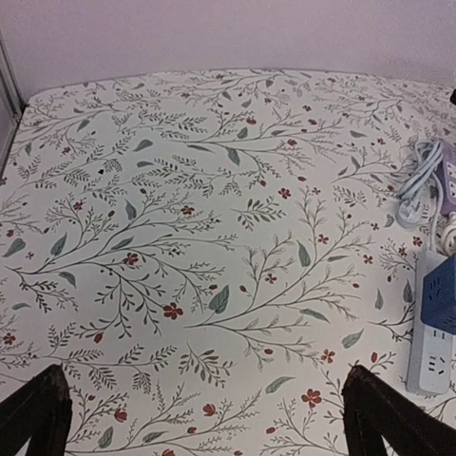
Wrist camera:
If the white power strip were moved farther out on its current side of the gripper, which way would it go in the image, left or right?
right
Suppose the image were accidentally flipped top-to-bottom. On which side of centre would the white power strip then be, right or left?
right
